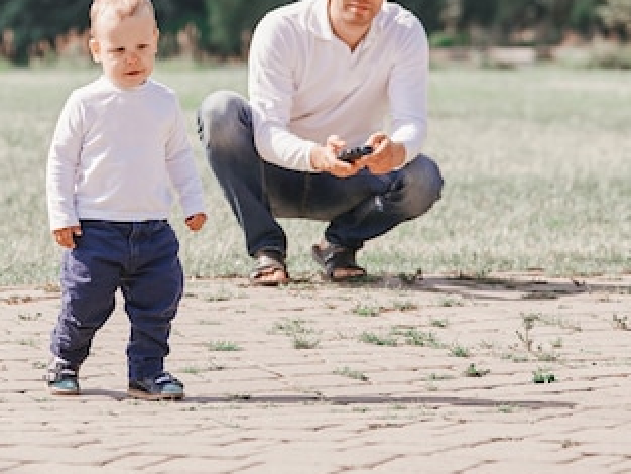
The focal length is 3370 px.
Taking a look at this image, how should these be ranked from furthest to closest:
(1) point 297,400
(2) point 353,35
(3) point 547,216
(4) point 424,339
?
1. (3) point 547,216
2. (2) point 353,35
3. (4) point 424,339
4. (1) point 297,400

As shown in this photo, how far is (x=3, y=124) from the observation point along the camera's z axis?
40424 millimetres

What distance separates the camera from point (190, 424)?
9.63m

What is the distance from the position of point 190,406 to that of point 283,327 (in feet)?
9.07

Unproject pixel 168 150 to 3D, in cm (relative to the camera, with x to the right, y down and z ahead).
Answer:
(-48, -28, 1098)

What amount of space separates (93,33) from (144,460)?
2.33 metres

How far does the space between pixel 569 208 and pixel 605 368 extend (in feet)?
33.2

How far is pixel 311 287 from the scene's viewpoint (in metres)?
15.1

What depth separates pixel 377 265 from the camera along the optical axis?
16587mm

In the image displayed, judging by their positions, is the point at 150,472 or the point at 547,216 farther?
the point at 547,216

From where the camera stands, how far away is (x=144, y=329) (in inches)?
422

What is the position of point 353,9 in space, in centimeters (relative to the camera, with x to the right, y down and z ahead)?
(16, -97, 1429)

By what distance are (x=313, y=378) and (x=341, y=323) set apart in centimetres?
211

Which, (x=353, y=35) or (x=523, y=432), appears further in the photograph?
(x=353, y=35)

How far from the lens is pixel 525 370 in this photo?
11.4m

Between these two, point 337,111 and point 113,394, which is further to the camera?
point 337,111

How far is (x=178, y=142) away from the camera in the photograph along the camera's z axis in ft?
36.0

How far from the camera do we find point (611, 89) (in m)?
60.8

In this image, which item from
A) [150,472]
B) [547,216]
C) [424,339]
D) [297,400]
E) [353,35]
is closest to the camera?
[150,472]

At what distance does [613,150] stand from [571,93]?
1017 inches

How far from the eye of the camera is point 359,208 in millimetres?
15483

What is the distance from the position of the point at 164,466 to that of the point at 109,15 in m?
2.43

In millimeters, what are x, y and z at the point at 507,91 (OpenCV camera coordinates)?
(3308, -2509, 58269)
